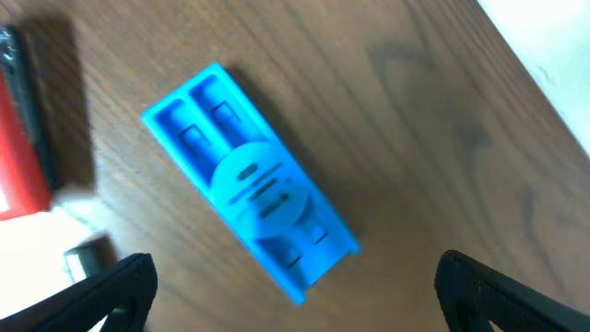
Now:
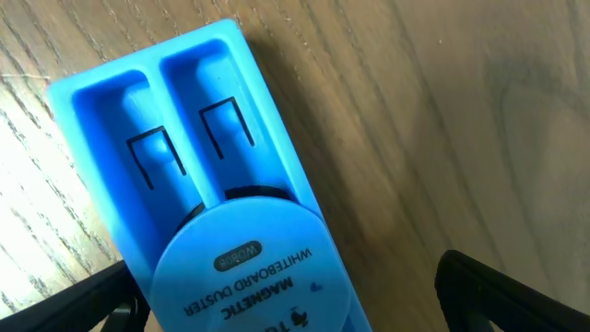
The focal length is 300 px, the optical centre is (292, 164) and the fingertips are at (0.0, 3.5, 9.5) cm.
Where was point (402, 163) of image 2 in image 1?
[330, 116]
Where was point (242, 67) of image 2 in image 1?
[227, 85]
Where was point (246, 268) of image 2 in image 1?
[253, 177]
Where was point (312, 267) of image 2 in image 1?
[284, 171]
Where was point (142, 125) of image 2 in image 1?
[183, 126]
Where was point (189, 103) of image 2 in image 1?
[204, 109]
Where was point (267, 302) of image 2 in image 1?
[267, 191]
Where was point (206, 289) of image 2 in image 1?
[236, 190]
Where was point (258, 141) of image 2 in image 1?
[243, 119]
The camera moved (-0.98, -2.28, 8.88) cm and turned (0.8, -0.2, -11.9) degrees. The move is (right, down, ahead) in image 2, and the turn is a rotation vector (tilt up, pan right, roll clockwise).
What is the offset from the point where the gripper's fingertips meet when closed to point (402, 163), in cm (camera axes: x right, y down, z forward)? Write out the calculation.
Match in image 1: (330, 116)
Lens distortion: small
With the camera's turn undone = (330, 116) rotated by (-0.8, 0.2, 11.9) degrees = (340, 129)
Disparity in x = 340 - 402 = -62 px
Pixels from centre = 340 - 292 = 48 px
Depth = (focal length * move right - pixels from centre * move ahead) / disparity = (300 * (-0.98) - 48 * 8.88) / (-62) = (-294 - 426.24) / (-62) = -720.24 / (-62) = 11.6 cm
Right of the camera = (x - centre x) * depth / focal length = (402 - 292) * 11.6 / 300 = 4.3 cm
Down from the camera = (y - centre y) * depth / focal length = (163 - 164) * 11.6 / 300 = 0.0 cm
Offset = (right, down, depth) - fingertips = (4.3, 0.0, 11.6) - (0.0, 3.5, 9.5) = (4.3, -3.5, 2.1) cm
Between the fingers? no
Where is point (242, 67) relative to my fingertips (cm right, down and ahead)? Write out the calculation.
Match in image 1: (227, 85)
Lens distortion: small, but the shift is too small to rely on once the turn is undone
Depth ~ 8.2 cm
Right of the camera = (x - centre x) * depth / focal length = (242 - 292) * 8.2 / 300 = -1.4 cm
Down from the camera = (y - centre y) * depth / focal length = (67 - 164) * 8.2 / 300 = -2.7 cm
Offset = (right, down, depth) - fingertips = (-1.4, -2.7, 8.2) - (0.0, 3.5, 9.5) = (-1.4, -6.2, -1.3) cm
Between the fingers? no
